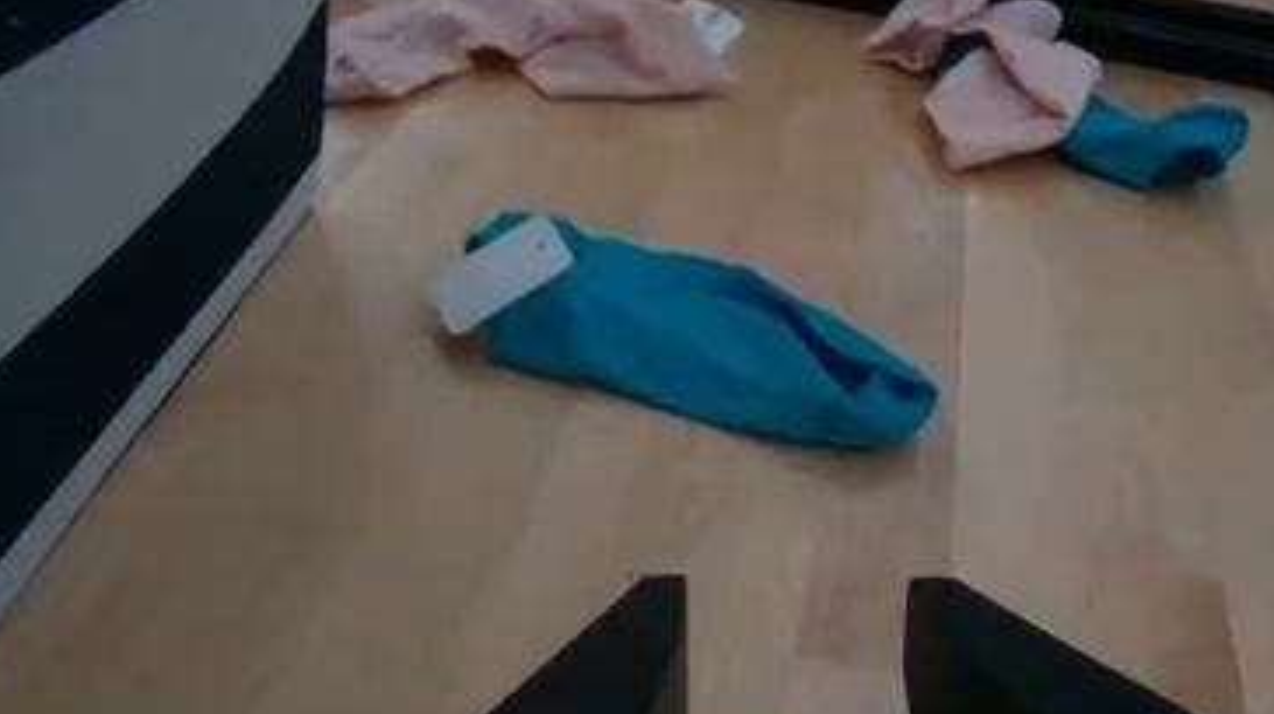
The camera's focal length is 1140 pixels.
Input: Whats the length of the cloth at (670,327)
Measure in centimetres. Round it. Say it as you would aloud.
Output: fourteen centimetres
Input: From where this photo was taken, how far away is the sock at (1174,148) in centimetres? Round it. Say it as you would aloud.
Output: fifty-three centimetres
